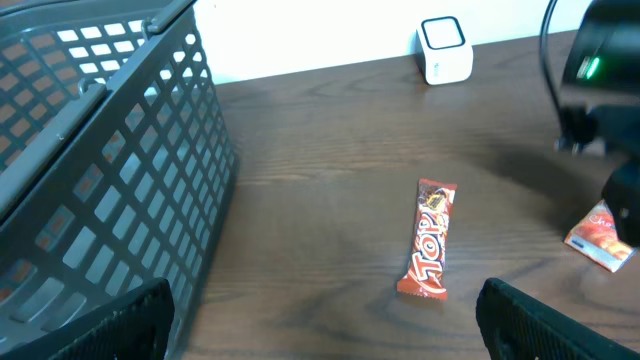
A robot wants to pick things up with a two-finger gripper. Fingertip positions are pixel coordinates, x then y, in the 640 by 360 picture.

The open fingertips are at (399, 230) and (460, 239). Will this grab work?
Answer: Yes

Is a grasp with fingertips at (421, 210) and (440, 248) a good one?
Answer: No

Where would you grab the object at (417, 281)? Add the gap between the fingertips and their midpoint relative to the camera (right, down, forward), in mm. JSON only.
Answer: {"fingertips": [[406, 230], [454, 238]], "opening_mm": 58, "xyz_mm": [135, 68, 410]}

